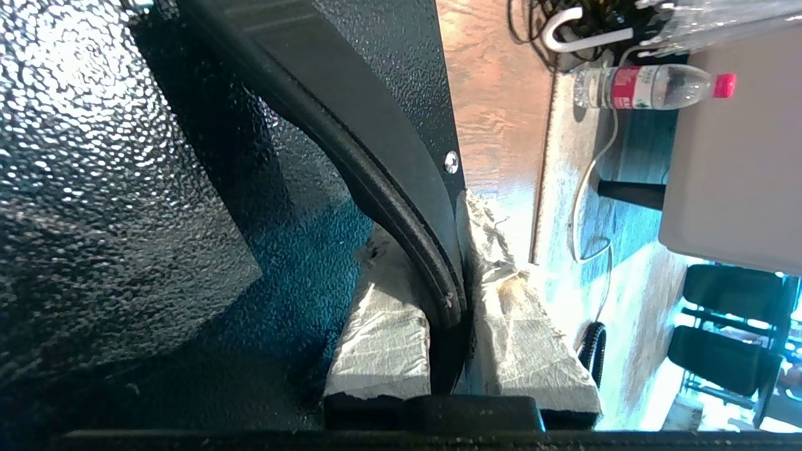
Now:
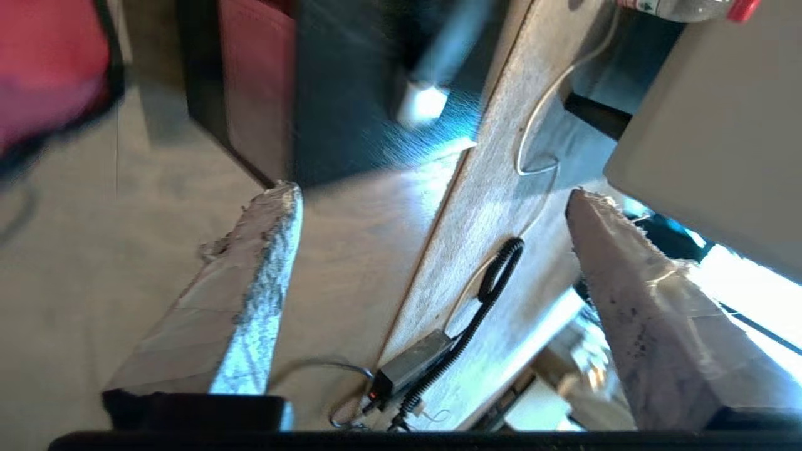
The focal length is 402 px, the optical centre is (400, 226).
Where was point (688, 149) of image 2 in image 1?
[728, 202]
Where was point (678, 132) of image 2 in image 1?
[712, 190]
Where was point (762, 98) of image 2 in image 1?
[774, 145]
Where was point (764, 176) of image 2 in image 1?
out of view
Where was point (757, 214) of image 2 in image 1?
out of view
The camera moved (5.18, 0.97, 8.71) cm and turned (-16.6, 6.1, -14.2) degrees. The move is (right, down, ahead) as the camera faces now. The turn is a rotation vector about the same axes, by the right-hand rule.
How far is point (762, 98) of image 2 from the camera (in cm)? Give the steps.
Same point in image 1: (774, 145)
Lens distortion: too large to triangulate
Estimated depth ~ 50.5 cm
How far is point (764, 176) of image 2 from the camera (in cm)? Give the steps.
Same point in image 1: out of view, so can't triangulate
Estimated depth ~ 51.4 cm
